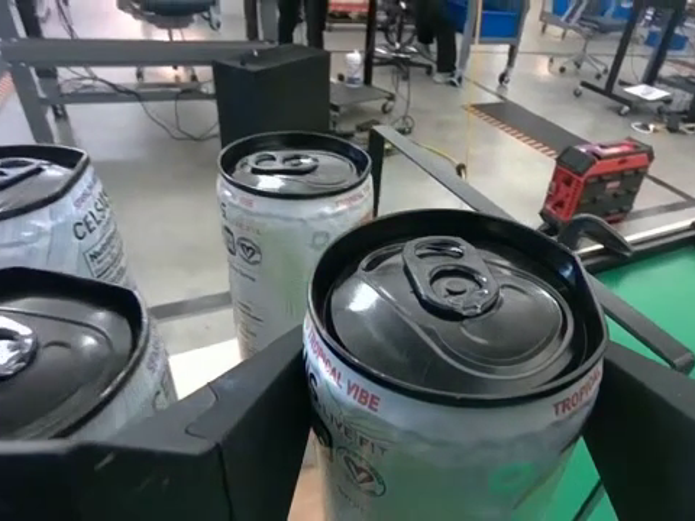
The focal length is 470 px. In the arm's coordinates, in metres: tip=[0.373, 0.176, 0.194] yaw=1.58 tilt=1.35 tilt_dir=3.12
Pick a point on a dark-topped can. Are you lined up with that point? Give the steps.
Dark-topped can: pixel (437, 313)
Going straight down, the gripper lands at: (442, 347)
Gap right in the image ≈ -0.006 m
Gap up in the image ≈ -0.016 m, after correcting for the viewing angle (in raw pixels, the point is above the landing spot)
Image right, in the arm's axes = (cos(yaw), sin(yaw)) = (cos(1.58), sin(1.58)) = (-0.009, 1.000)
Image up, in the arm's axes = (-sin(yaw), cos(yaw)) = (-1.000, -0.009)
Move = gap right × image right + gap up × image up = -0.006 × (-0.009, 1.000) + (-0.016) × (-1.000, -0.009) = (0.016, -0.006) m
Goal = tip + move = (0.373, 0.176) + (0.016, -0.006) = (0.389, 0.170) m
Length of the move = √(0.016² + (-0.006)²) = 0.017 m
Lined up (within 0.02 m)? 0.017 < 0.02, so yes
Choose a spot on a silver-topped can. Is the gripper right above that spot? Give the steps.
Silver-topped can: pixel (294, 165)
Going straight down, the gripper lands at: (442, 347)
Gap right in the image ≈ -0.049 m
Gap up in the image ≈ 0.079 m
Image right, in the arm's axes = (cos(yaw), sin(yaw)) = (cos(1.58), sin(1.58)) = (-0.009, 1.000)
Image up, in the arm's axes = (-sin(yaw), cos(yaw)) = (-1.000, -0.009)
Move = gap right × image right + gap up × image up = -0.049 × (-0.009, 1.000) + 0.079 × (-1.000, -0.009) = (-0.079, -0.050) m
Goal = tip + move = (0.373, 0.176) + (-0.079, -0.050) = (0.294, 0.126) m
Length of the move = √((-0.079)² + (-0.050)²) = 0.093 m
Lined up (within 0.02 m)? 0.093 ≥ 0.02, so no
